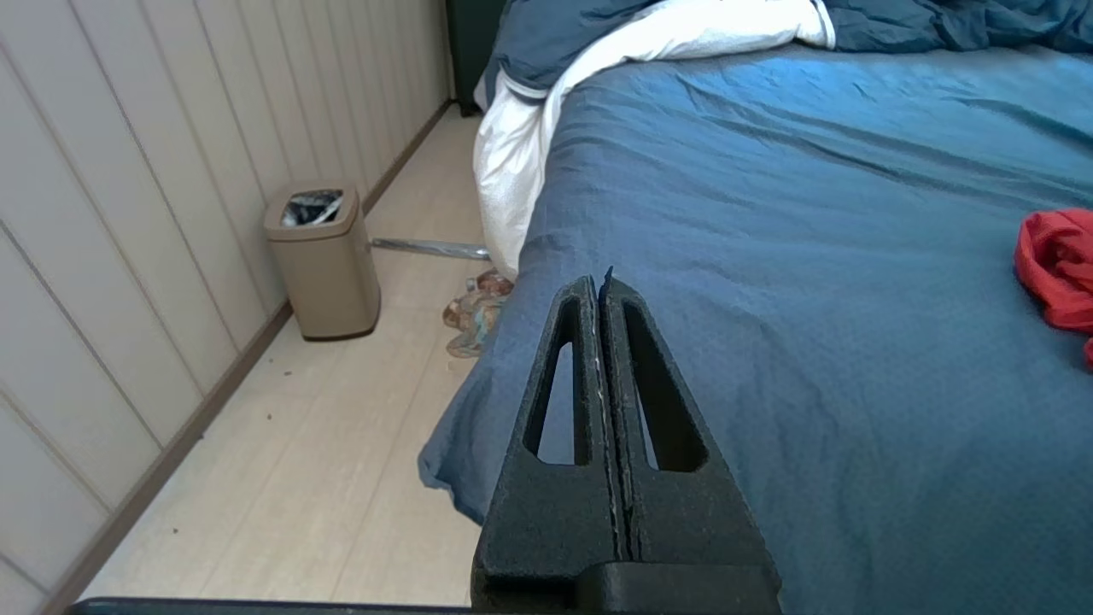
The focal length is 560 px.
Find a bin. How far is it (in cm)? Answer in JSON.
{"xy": [325, 264], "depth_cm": 96.9}
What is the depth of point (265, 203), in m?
1.02
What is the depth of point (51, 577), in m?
0.69
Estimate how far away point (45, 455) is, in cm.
66.7
